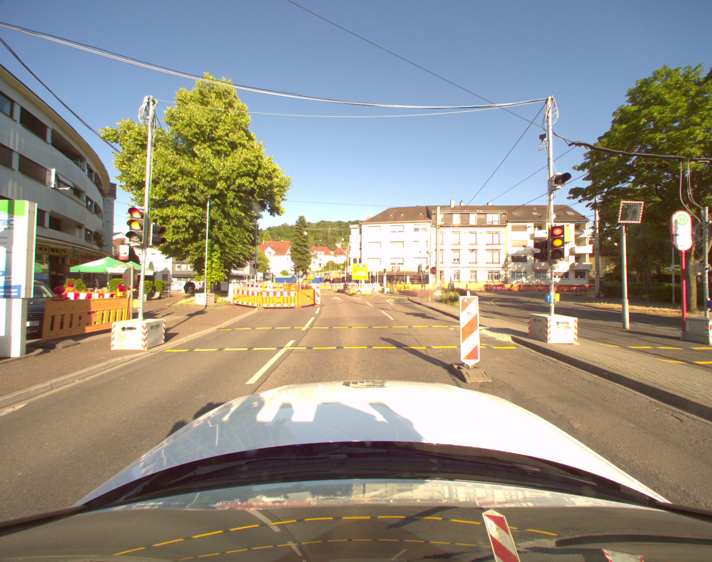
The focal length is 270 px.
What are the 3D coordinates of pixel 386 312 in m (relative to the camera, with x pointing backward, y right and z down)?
(-12.87, 1.23, 1.57)

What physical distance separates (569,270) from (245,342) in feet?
182

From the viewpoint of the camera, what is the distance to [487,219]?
47063 millimetres

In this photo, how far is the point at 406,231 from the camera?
4843 centimetres

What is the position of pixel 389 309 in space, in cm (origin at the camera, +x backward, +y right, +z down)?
(-1473, 156, 162)

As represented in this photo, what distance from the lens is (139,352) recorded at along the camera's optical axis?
5.93m

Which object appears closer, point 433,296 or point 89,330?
point 89,330

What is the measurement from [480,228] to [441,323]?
1697 inches

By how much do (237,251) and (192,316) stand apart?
637 centimetres

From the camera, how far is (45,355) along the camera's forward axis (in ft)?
17.4

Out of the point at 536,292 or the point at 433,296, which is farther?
the point at 536,292

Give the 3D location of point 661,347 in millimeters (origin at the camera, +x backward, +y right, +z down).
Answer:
(-6539, 7374, 1644)

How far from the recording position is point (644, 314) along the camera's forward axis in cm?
1300

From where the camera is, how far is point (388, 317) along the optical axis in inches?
440

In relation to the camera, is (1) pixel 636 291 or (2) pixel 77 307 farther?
(1) pixel 636 291

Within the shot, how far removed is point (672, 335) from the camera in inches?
317

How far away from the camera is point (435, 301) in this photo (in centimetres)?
1855

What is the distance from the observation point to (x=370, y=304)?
1800cm

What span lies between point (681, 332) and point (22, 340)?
52.7 feet

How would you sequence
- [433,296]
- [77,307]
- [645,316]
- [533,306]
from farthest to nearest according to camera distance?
[433,296]
[533,306]
[645,316]
[77,307]

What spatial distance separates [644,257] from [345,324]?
29177 mm

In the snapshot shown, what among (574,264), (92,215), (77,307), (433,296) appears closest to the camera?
(77,307)

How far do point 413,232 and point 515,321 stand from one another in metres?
39.3
